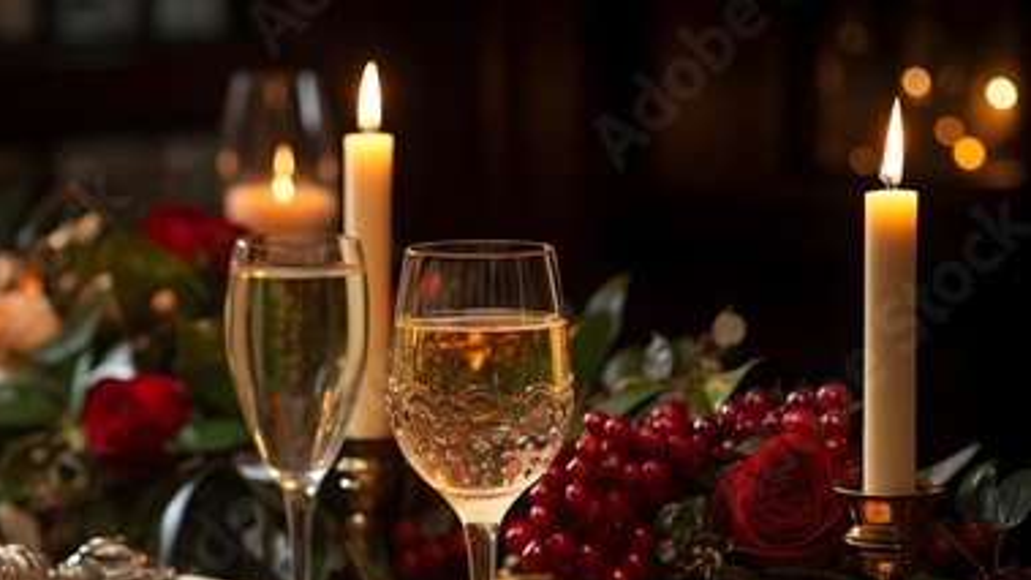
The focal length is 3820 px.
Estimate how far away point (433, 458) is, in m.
1.661
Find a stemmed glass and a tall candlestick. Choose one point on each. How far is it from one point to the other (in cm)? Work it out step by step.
Stemmed glass: pixel (482, 388), depth ≈ 164.0 cm
Tall candlestick: pixel (890, 328), depth ≈ 159.1 cm
Offset in the image plane ≈ 17.0 cm
Depth offset = 164.0 − 159.1 = 4.9 cm
Straight-line distance = √(offset in the image plane² + depth offset²) = √(17.0² + 4.9²) = 17.7 cm
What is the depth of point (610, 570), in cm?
176.8
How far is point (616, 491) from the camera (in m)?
1.771
